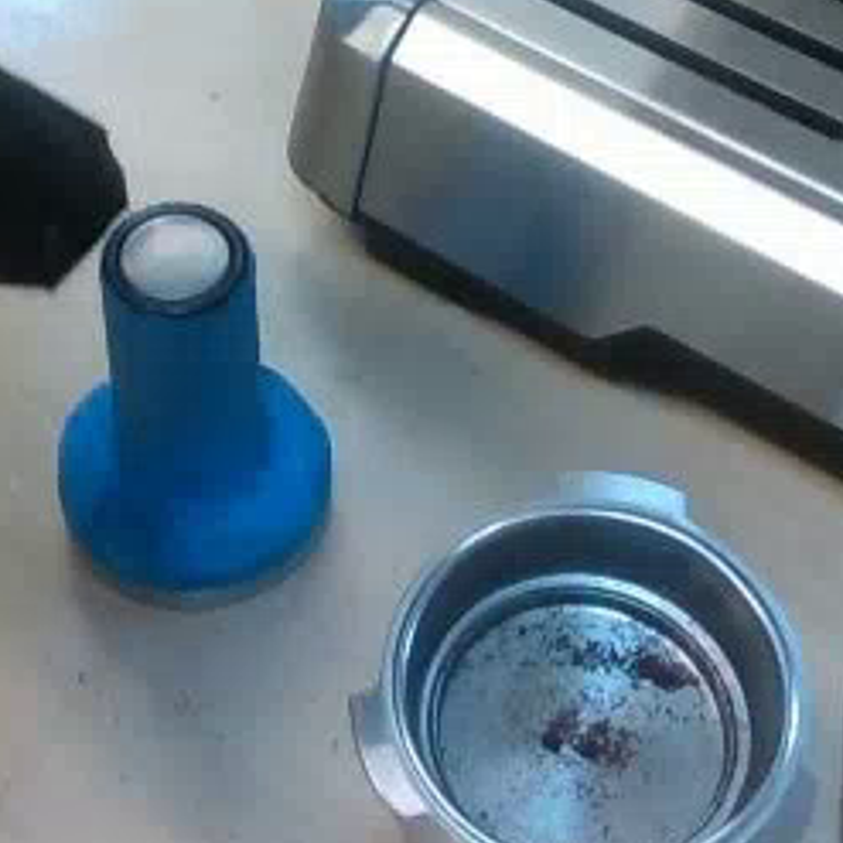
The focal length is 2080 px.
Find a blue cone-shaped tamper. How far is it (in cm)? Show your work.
Pixel: (189, 438)
Endpoints: (76, 402), (312, 402)
Apparent size = 312 - 76 = 236 px
Physical size ≈ 4.4 cm
Distance from the camera = focal length * physical size / apparent size = 2080 * 4.4 / 236 = 38.8 cm
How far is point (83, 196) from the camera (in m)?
0.26
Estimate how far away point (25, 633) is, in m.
0.38
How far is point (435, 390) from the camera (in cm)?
40.7
